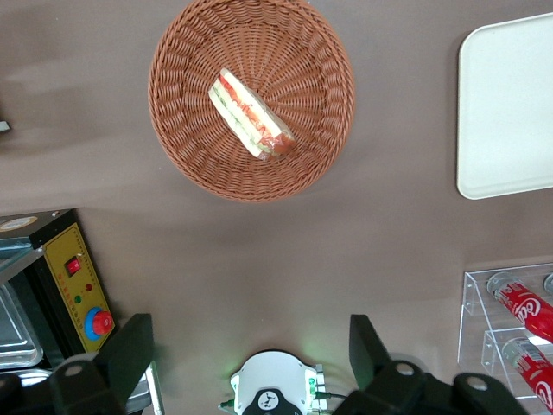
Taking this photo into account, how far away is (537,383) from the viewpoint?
0.522 metres

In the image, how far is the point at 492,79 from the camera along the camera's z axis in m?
0.507

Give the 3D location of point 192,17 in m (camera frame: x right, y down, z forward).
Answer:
(-0.114, -0.257, 0.440)

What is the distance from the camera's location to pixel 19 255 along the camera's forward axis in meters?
0.472

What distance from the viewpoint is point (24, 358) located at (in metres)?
0.583

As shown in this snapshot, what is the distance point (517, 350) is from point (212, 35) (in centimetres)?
71.3

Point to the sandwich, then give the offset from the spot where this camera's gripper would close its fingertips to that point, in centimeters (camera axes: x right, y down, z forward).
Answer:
[248, 114], offset (-2.8, -18.0, 27.6)

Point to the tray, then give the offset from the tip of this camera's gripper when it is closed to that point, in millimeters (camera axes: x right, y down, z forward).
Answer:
[510, 112], offset (377, -209, 362)

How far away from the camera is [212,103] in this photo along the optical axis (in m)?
0.509

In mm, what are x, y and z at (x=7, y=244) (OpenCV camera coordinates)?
(-396, 47, 486)

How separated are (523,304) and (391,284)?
0.209m

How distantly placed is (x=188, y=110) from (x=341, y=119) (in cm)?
23.5

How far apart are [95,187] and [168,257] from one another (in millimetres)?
176

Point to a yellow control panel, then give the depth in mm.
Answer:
(73, 290), 561 mm

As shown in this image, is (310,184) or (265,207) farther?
(265,207)

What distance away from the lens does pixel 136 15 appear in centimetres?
48.1

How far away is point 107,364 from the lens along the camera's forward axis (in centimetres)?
11.2

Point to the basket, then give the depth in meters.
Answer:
(186,143), 0.523 meters

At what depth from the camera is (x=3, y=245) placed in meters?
0.486

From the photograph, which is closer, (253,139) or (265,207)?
(253,139)

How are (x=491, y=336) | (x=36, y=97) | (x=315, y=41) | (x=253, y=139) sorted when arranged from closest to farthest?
(x=253, y=139) → (x=315, y=41) → (x=36, y=97) → (x=491, y=336)
